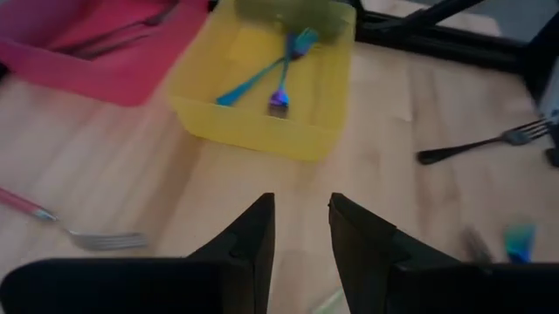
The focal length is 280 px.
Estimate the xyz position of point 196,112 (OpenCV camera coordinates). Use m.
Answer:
(-0.089, -0.049, 0.294)

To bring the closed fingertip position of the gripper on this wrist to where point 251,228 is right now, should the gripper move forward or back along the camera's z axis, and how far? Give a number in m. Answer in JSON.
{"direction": "back", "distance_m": 0.036}

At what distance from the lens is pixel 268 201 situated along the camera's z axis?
0.326 ft

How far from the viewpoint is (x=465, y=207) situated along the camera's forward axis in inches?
12.24

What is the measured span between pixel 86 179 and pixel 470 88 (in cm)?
52.8

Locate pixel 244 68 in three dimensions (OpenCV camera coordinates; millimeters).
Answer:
(-54, -131, 407)

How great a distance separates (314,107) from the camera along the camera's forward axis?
1.226ft

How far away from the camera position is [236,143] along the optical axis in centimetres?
32.4

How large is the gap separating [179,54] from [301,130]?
24.7 cm

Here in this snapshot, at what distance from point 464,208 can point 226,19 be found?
393 millimetres

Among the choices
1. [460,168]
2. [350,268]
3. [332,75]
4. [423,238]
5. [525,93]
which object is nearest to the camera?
[350,268]

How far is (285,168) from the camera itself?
0.317 meters

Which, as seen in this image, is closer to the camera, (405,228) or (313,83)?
(405,228)

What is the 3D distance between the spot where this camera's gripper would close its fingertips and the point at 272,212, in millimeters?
23

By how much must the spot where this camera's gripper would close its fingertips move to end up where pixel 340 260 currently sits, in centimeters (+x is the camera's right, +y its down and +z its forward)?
(0.9, 1.4, -1.8)

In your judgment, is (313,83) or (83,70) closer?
(83,70)

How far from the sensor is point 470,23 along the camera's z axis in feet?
1.790

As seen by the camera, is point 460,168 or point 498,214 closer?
point 498,214

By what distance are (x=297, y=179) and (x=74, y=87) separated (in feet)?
0.950

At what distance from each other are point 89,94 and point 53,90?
0.052 meters

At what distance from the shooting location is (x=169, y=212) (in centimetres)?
27.5

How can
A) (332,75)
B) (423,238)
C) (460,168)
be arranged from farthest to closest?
(332,75)
(460,168)
(423,238)

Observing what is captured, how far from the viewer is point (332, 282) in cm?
25.4

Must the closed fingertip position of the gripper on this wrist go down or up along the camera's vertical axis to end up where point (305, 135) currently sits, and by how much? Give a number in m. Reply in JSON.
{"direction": "up", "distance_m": 0.043}

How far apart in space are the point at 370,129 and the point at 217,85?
21.2cm

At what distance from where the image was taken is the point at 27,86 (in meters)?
0.349

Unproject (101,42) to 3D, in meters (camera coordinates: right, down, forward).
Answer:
(-0.263, -0.172, 0.410)
